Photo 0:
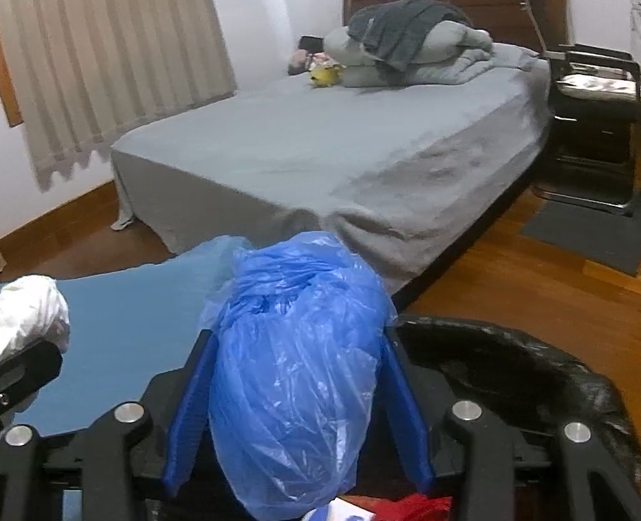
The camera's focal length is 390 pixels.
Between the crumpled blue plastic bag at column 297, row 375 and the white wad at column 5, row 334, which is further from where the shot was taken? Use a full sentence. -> In terms of distance to the camera, between the white wad at column 5, row 334 and the crumpled blue plastic bag at column 297, row 375 the larger belongs to the white wad.
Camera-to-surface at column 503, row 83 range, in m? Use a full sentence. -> The camera sees the surface at column 503, row 83 at a depth of 1.39 meters.
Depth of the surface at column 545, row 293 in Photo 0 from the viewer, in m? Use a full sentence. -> The depth of the surface at column 545, row 293 in Photo 0 is 1.02 meters.
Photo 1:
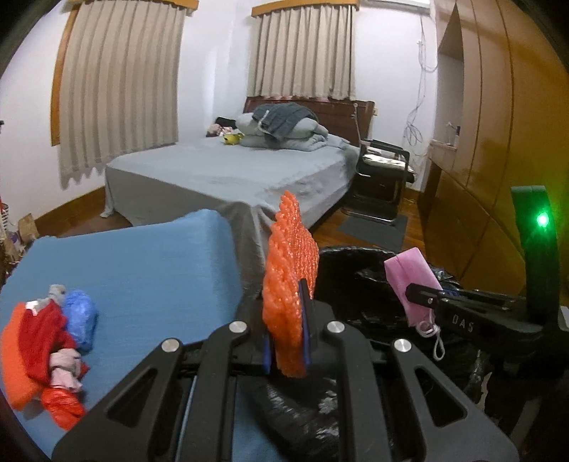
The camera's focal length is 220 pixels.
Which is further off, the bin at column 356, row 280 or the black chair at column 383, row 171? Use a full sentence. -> Of the bin at column 356, row 280 and the black chair at column 383, row 171, the more remote from the camera is the black chair.
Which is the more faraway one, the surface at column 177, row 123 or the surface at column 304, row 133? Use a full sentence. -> Of the surface at column 177, row 123 and the surface at column 304, row 133, the camera is farther from the surface at column 177, row 123.
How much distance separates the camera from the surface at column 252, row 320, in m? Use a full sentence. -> The surface at column 252, row 320 has a depth from the camera of 0.09 meters.
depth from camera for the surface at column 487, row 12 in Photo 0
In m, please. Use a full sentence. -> Measured from the camera, the surface at column 487, row 12 in Photo 0 is 1.90 meters away.
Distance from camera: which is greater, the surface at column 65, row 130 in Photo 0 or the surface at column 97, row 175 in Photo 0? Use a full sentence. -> As for the surface at column 65, row 130 in Photo 0 and the surface at column 97, row 175 in Photo 0, the farther away is the surface at column 97, row 175 in Photo 0.
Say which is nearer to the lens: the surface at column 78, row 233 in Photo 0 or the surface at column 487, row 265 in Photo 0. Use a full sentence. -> The nearer to the camera, of the surface at column 78, row 233 in Photo 0 and the surface at column 487, row 265 in Photo 0, is the surface at column 487, row 265 in Photo 0.
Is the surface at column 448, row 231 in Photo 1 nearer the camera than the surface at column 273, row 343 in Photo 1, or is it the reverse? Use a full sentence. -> For the surface at column 448, row 231 in Photo 1 versus the surface at column 273, row 343 in Photo 1, closer to the camera is the surface at column 273, row 343 in Photo 1.
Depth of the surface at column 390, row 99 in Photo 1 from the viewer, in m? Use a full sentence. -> From where the picture was taken, the surface at column 390, row 99 in Photo 1 is about 1.90 meters away.
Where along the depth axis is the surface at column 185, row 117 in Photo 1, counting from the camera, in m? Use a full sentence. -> The camera's distance to the surface at column 185, row 117 in Photo 1 comes out to 2.45 meters.
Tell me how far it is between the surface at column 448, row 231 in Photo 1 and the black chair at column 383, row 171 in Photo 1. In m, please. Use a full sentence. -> Going straight from the surface at column 448, row 231 in Photo 1 to the black chair at column 383, row 171 in Photo 1 covers 0.74 meters.
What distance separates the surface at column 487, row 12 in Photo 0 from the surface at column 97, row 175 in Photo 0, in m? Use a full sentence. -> From the surface at column 487, row 12 in Photo 0 to the surface at column 97, row 175 in Photo 0 it is 2.76 meters.
